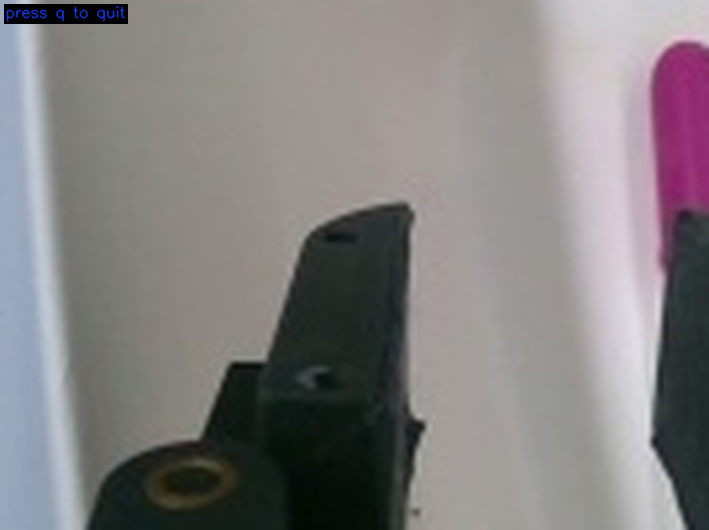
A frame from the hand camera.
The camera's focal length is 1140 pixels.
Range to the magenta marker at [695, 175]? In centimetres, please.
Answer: 21.3cm.
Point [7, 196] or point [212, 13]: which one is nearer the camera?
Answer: Point [212, 13].
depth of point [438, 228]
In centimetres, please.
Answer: 21.5cm.
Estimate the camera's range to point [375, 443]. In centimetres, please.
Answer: 7.4cm.
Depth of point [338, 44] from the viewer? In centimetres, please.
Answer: 18.8cm.
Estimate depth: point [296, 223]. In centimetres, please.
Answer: 15.5cm.
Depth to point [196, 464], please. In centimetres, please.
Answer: 7.2cm.
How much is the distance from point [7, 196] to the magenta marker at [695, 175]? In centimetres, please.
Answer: 15.9cm.
